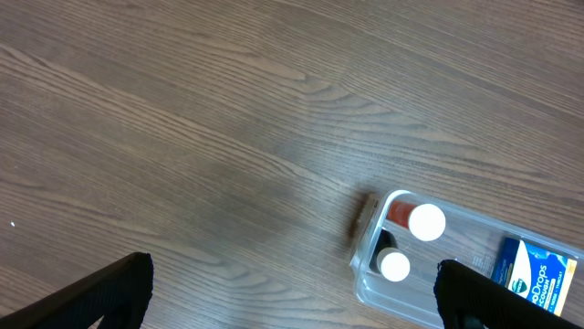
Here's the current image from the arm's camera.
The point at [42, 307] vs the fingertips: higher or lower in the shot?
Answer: Lower
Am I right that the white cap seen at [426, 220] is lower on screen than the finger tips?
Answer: No
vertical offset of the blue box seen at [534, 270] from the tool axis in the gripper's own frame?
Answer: 21.3 cm down
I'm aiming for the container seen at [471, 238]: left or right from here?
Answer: Right
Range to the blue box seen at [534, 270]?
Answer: 37.4 cm
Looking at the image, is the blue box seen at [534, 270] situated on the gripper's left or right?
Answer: Right
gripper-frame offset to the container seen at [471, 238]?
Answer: 25.3 cm to the right; 20.6 cm down; 26.0 cm forward
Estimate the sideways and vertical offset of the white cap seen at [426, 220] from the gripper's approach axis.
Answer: 12.5 cm to the right; 9.6 cm down
